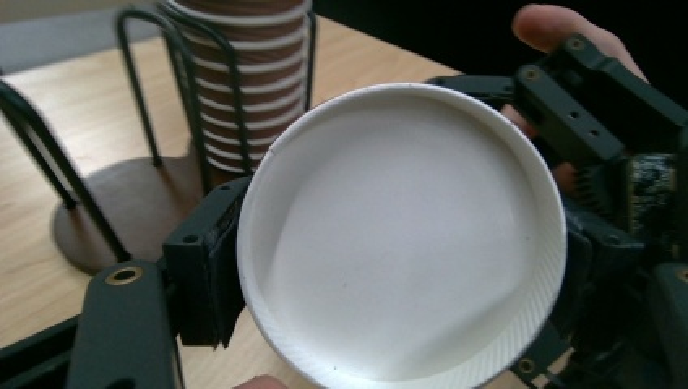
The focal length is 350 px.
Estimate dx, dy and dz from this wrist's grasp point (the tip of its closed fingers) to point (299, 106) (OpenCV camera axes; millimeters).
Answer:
(-43, -74, 153)

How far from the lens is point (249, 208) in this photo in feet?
0.267

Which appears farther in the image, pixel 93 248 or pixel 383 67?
pixel 383 67

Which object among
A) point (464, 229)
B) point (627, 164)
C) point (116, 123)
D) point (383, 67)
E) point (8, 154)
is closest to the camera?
point (464, 229)

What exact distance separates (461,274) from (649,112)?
0.365ft

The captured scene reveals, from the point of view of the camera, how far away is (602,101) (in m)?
0.143

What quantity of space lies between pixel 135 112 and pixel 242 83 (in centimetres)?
18.5

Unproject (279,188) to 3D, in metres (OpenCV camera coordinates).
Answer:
(-0.015, -0.001, 0.084)

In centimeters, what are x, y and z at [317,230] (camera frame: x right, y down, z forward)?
(-0.7, 0.9, 8.6)

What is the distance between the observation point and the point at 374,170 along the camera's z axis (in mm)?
85

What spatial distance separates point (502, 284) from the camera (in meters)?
0.081

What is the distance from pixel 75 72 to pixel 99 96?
6.2cm

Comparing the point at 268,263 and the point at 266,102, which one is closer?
the point at 268,263

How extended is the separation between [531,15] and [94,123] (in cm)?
35.5

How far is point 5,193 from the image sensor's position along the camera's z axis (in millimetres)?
253

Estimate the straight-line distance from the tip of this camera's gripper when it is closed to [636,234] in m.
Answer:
0.094

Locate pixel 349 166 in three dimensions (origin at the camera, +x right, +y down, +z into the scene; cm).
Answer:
(0.1, -0.7, 8.5)

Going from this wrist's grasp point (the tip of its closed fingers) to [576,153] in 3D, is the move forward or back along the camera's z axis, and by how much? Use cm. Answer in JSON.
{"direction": "forward", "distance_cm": 2.7}

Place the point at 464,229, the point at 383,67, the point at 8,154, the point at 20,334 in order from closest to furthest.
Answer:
1. the point at 464,229
2. the point at 20,334
3. the point at 8,154
4. the point at 383,67

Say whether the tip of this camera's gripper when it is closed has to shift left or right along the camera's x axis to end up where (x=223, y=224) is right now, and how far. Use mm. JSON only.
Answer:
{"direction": "left", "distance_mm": 38}

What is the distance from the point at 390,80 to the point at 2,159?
1.305 ft

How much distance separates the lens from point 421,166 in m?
0.084

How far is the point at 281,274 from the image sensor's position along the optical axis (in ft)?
0.281

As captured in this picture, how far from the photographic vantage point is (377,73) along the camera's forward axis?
1.549ft

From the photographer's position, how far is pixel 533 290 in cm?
7.7

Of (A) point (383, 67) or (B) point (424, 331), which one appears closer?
(B) point (424, 331)
